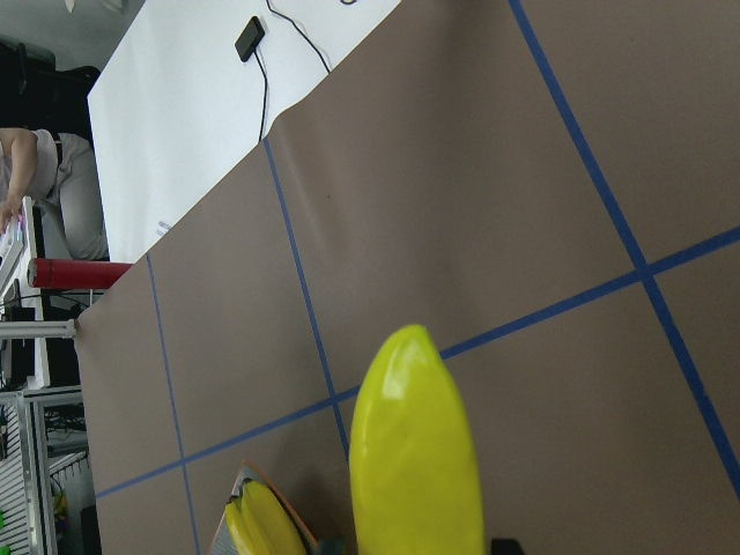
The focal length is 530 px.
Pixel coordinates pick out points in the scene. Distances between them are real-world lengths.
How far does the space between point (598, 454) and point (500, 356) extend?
12.3 cm

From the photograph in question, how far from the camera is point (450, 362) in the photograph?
0.573 metres

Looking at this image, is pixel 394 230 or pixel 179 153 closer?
pixel 394 230

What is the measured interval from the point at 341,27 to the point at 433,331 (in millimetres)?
543

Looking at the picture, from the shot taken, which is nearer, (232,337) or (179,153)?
(232,337)

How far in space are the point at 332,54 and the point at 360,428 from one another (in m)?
0.819

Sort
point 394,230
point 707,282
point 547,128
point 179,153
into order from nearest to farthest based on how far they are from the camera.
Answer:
point 707,282 < point 547,128 < point 394,230 < point 179,153

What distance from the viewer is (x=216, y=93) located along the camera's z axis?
1095mm

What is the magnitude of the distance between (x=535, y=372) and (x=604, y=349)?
69 millimetres

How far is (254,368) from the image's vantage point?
807 mm

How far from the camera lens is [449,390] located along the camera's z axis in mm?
155

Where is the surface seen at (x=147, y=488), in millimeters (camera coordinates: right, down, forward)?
(-427, 408, 1019)

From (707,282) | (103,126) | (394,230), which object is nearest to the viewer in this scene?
(707,282)

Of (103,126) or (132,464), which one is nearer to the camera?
(132,464)

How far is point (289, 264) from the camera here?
75.8cm

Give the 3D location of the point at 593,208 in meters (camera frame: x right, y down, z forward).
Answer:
(0.200, -0.060, 0.478)

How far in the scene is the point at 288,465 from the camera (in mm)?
746

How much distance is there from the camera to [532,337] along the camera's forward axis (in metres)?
0.512

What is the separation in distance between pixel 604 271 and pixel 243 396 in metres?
0.568

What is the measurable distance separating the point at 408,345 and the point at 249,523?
60.8 centimetres

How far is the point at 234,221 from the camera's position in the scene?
85.4cm

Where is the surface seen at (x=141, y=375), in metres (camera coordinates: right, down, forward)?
(-0.450, 0.196, 1.049)

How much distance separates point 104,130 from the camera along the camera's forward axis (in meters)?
1.476
